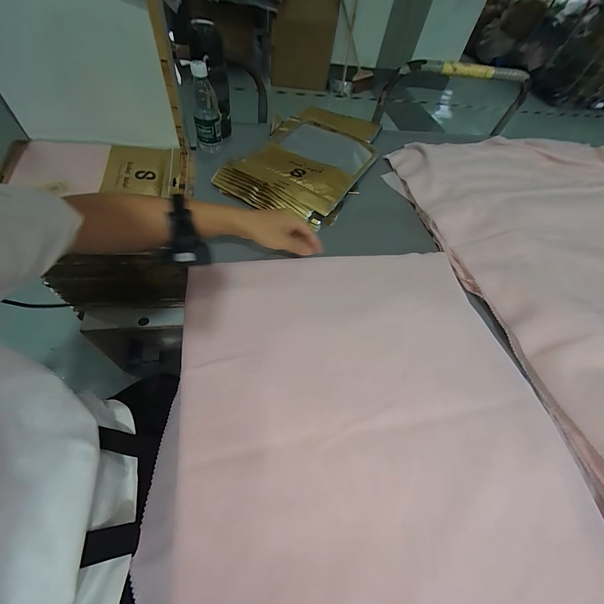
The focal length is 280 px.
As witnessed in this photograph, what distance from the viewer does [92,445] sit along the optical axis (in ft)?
1.152

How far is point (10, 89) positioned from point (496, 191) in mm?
1096

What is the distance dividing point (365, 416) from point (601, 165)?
1.018m

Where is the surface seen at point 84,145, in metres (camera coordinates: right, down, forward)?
(-0.532, -0.384, 0.679)

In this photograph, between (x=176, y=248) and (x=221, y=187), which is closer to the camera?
(x=176, y=248)

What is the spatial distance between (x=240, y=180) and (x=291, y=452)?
1.781 feet

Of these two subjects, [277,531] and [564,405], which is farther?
[564,405]

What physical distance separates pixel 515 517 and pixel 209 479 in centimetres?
37.7

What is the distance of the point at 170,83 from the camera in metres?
0.569

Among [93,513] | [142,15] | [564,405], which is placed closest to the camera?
[93,513]

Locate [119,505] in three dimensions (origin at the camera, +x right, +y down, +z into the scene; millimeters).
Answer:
(-239, 266, 361)

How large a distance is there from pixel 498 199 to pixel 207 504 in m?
0.814

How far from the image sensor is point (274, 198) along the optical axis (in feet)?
1.930

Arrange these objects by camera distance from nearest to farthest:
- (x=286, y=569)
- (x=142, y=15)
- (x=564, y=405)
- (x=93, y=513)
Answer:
(x=286, y=569) < (x=93, y=513) < (x=564, y=405) < (x=142, y=15)

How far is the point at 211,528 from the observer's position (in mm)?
315

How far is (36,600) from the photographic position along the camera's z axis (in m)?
0.263

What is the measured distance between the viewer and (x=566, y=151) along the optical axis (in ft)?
2.672

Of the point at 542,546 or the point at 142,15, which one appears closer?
the point at 542,546

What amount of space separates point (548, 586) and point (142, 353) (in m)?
1.155

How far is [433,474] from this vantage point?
0.361m

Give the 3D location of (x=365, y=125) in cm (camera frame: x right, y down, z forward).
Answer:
(19.3, -53.8, 84.3)

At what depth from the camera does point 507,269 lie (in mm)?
519

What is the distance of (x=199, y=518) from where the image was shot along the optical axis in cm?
31.9
